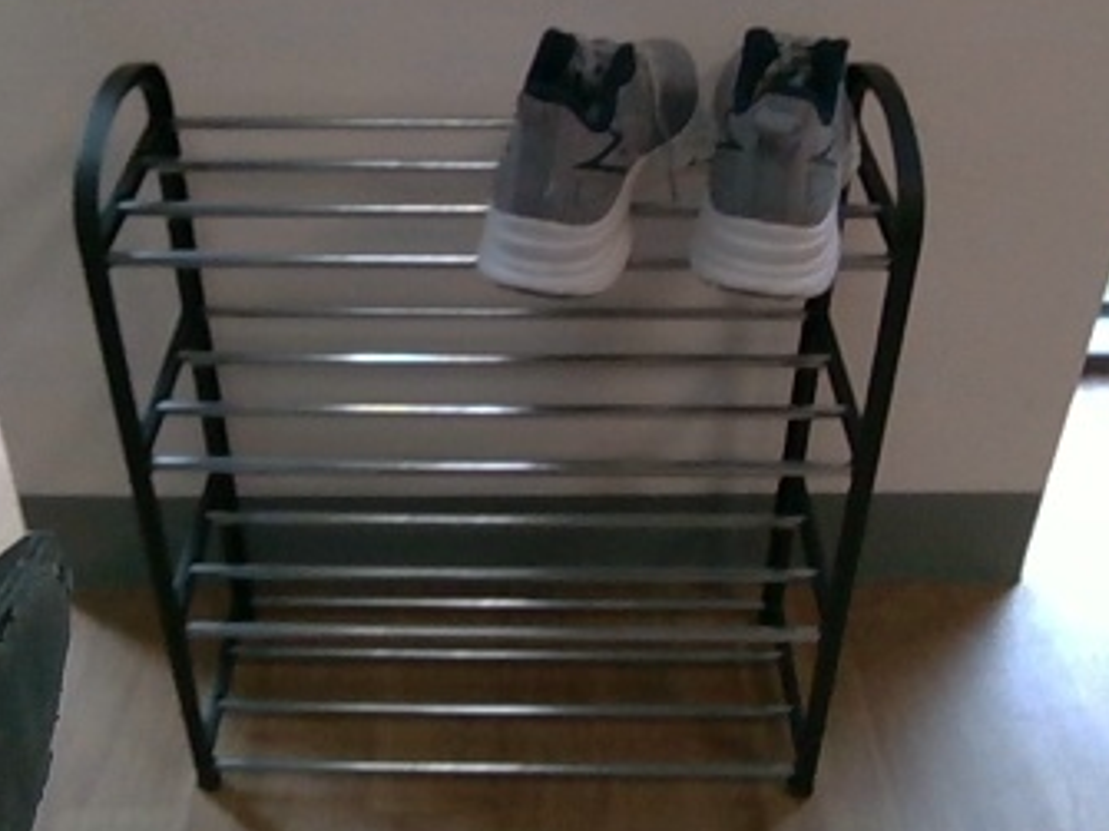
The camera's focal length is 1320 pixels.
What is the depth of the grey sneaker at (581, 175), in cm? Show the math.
Actual size ≈ 15.3 cm
Endpoints: (543, 293), (625, 45)
Size in pixels = √((625 − 543)² + (293 − 45)²) = 261 px
Distance = focal length × actual size / size in pixels = 1320 × 15.3 / 261 = 77.4 cm
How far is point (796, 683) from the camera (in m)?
1.053
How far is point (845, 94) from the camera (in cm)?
74.2
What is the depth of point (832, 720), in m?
1.065
